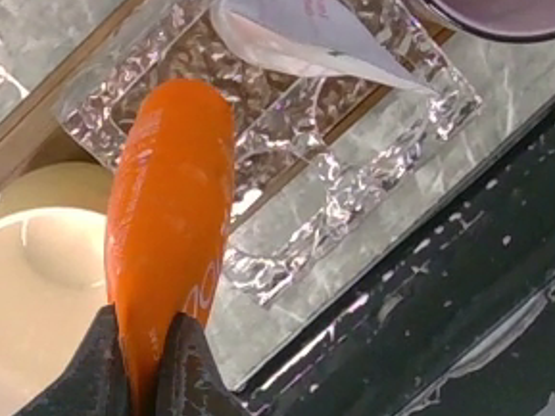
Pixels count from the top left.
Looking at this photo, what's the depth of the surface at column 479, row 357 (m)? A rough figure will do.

around 0.42 metres

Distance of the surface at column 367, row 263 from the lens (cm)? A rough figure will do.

around 40 centimetres

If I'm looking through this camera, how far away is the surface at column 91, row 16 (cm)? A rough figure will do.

around 35 centimetres

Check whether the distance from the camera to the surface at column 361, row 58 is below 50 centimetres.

yes

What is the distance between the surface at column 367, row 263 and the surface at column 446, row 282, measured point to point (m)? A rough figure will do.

around 0.04 metres

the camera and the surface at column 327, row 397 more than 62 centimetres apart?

no

